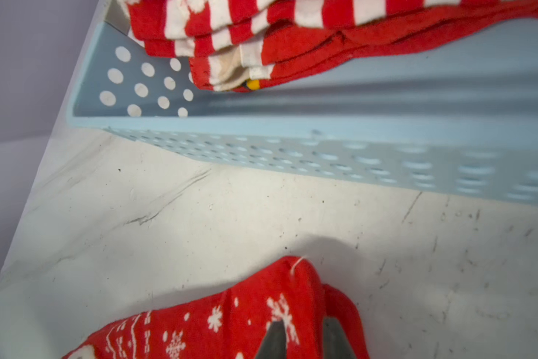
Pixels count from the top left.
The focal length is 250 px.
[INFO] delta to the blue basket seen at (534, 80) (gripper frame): 9.9 centimetres to the right, 8.0 centimetres up, 5.4 centimetres forward
